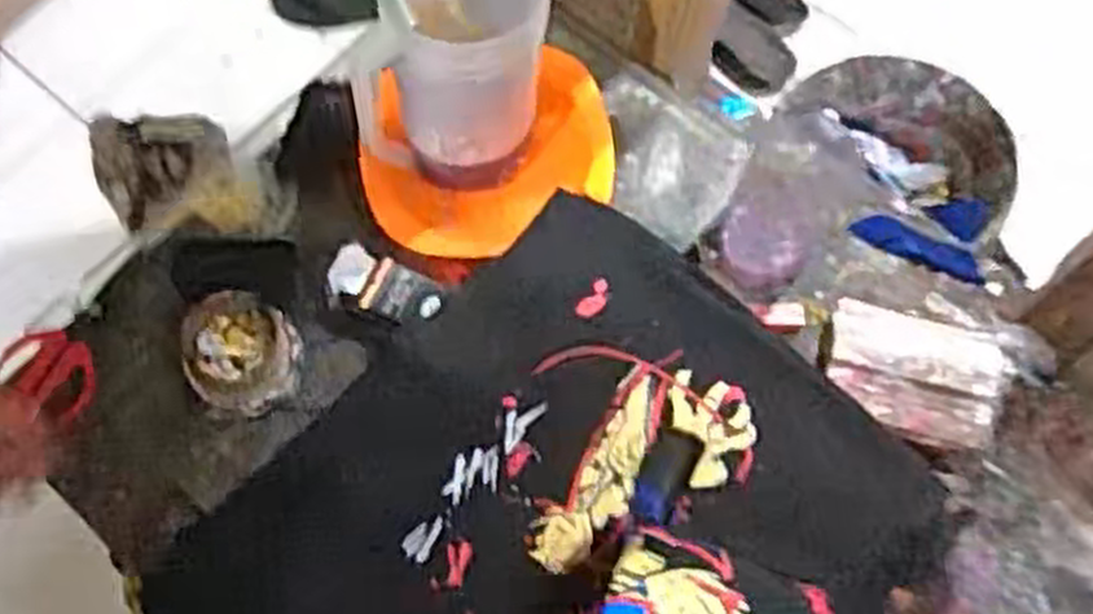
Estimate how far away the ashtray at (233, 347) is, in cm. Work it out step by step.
Edges: (241, 291), (241, 418)
Physical size ~ 10.8 cm
Size in the image = 418 - 291 = 127 px
Focal length ~ 1040 px
Depth = focal length * physical size / size in the image = 1040 * 10.8 / 127 = 88.4 cm
